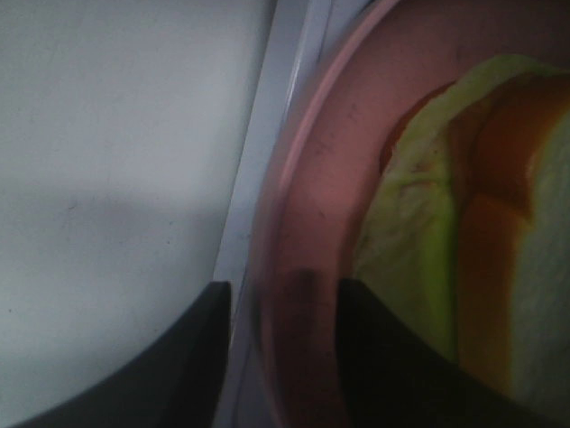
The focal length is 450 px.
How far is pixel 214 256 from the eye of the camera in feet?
0.657

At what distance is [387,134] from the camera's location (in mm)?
146

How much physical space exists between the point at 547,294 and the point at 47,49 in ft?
0.589

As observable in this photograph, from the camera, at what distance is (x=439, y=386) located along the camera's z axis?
0.073 meters

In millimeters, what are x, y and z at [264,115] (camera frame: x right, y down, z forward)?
(-7, -36, 161)

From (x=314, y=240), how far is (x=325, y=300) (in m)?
0.020

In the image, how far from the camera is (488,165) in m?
0.135

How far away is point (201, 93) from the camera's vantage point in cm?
18.3

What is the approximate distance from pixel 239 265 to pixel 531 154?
0.097 m

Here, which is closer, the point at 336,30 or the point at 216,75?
the point at 336,30

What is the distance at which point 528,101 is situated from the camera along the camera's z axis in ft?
0.437

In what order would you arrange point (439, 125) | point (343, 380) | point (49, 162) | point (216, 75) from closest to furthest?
1. point (343, 380)
2. point (439, 125)
3. point (49, 162)
4. point (216, 75)

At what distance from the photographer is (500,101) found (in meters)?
0.141

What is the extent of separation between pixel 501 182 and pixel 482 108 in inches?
1.02

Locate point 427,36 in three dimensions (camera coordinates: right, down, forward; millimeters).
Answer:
(45, -56, 140)

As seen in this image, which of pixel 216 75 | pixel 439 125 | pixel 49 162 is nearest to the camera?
pixel 439 125

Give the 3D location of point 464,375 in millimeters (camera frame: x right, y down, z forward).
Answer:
(30, 27, 77)

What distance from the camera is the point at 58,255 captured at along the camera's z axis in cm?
17.2

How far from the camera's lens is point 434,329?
0.500 ft

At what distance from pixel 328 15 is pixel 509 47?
61 millimetres

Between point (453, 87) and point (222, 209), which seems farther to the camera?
point (222, 209)

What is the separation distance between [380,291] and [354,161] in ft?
0.142

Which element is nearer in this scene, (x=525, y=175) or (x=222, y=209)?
(x=525, y=175)
